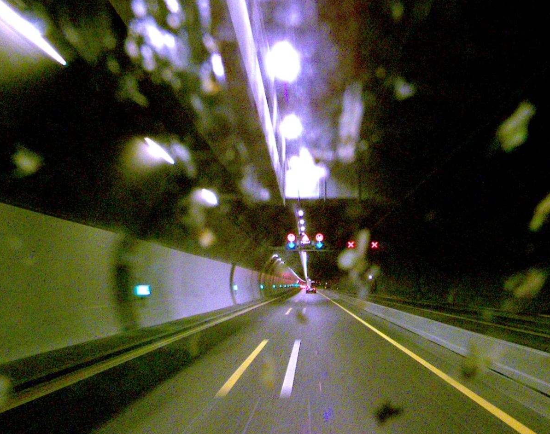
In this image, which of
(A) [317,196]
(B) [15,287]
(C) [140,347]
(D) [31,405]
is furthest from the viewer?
(A) [317,196]

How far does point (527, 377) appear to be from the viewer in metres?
6.06

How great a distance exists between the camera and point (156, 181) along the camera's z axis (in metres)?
14.6

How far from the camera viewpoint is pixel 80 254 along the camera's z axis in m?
11.9

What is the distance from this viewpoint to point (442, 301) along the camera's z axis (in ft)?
112

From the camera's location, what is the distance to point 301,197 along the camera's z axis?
20.0m

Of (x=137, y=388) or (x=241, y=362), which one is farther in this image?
(x=241, y=362)

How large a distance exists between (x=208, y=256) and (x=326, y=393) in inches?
791

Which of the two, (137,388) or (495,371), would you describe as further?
(495,371)

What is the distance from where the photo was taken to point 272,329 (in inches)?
594

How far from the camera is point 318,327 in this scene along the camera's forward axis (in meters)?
15.6

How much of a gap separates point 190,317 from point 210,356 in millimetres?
11012

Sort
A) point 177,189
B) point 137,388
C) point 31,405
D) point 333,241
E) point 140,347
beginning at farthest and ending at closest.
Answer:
point 333,241
point 177,189
point 140,347
point 137,388
point 31,405

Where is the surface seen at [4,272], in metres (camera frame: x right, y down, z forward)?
(-5.29, 1.11, 9.10)

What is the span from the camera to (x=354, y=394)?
19.2 ft

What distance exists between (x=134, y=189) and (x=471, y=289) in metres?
23.6

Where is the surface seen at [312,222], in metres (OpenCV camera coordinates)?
(3.93, 0.70, 46.54)

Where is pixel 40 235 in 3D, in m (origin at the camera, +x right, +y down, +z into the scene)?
(-5.13, 0.44, 10.23)

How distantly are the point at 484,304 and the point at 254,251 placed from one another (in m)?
20.2

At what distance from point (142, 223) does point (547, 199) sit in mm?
15404

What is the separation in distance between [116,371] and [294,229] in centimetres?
3898

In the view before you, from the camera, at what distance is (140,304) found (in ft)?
51.5

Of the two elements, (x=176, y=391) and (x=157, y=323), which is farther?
(x=157, y=323)
